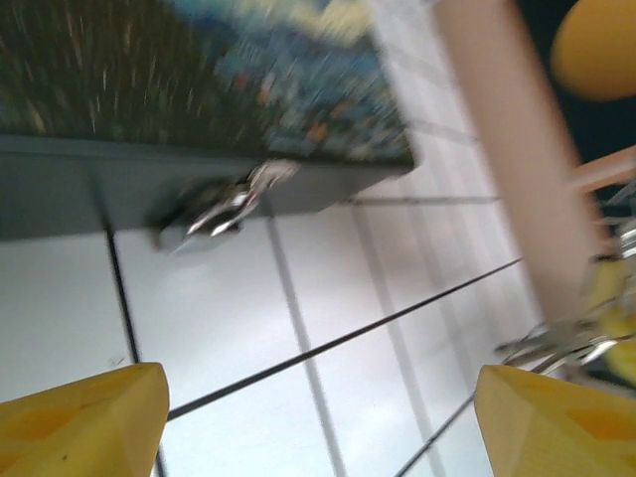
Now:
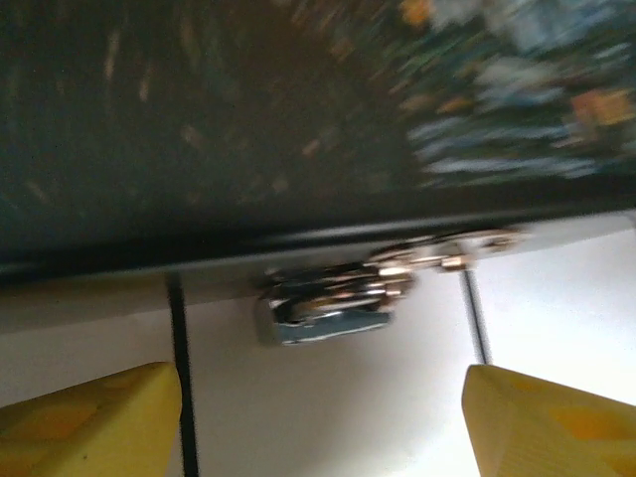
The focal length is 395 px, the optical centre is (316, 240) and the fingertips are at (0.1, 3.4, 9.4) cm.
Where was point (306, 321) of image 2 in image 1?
[195, 232]
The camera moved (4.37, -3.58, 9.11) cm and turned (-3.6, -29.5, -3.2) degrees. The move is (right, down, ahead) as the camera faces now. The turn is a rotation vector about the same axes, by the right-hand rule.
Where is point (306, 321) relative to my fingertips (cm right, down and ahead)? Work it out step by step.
Same point in image 1: (195, 232)
Lens distortion: small
With the camera's turn undone = (195, 232) rotated by (3.6, 29.5, 3.2) degrees = (405, 206)
Shift in y = 206 - 321 = -115 px
Pixels from centre = 206 - 240 = -34 px
Depth = (focal length * move down - pixels from centre * move ahead) / shift = (395 * (-3.58) - (-34) * 9.11) / (-115) = (-1414.1 - (-309.74)) / (-115) = -1104.36 / (-115) = 9.6 cm
Right of the camera = (x - centre x) * depth / focal length = (306 - 316) * 9.6 / 395 = -0.2 cm
Down from the camera = (y - centre y) * depth / focal length = (321 - 240) * 9.6 / 395 = 2.0 cm
Offset = (right, down, depth) - fingertips = (-0.2, 2.0, 9.6) - (0.1, 3.4, 9.4) = (-0.3, -1.4, 0.2) cm
Between the fingers? maybe
